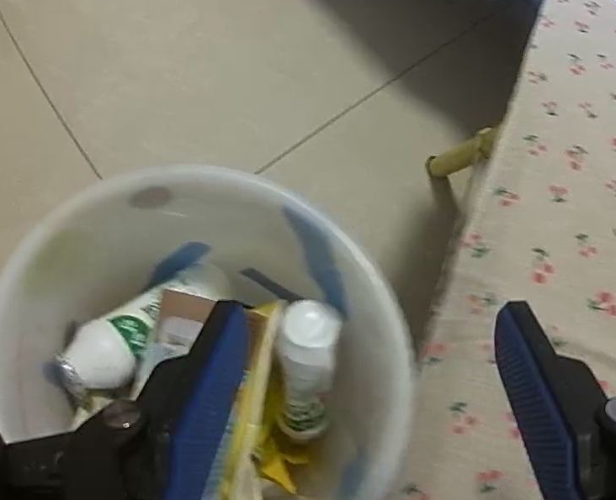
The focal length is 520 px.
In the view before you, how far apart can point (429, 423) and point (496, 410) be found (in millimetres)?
31

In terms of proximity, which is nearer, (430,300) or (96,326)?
(96,326)

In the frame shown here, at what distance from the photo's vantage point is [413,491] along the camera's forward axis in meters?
0.20

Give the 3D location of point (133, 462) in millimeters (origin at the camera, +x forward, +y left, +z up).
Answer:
(73, 28, -33)

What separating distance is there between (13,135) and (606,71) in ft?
2.00

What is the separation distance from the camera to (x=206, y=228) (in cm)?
27.3

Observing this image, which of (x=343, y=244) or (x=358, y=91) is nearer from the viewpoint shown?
(x=343, y=244)

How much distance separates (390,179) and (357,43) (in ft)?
0.70

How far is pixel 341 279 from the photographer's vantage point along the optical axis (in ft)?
0.79

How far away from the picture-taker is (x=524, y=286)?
9.28 inches

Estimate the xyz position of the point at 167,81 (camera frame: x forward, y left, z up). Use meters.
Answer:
(0.598, 0.178, 0.203)

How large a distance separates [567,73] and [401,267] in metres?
0.32

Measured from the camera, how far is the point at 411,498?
0.653ft

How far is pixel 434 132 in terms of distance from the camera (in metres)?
0.65

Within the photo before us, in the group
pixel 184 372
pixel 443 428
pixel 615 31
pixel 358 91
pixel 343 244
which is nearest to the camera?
pixel 184 372

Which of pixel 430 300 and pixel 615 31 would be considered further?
pixel 430 300

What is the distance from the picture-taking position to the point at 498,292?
0.767 ft

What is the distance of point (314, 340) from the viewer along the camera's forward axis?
0.25 meters

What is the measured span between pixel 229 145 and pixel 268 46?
0.16 m

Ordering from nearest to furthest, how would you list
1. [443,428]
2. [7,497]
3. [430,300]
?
[7,497]
[443,428]
[430,300]

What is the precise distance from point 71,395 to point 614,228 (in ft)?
1.05

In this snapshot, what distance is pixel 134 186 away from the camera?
0.748 ft

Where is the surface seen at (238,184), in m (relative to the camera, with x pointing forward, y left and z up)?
(0.235, 0.032, 0.030)
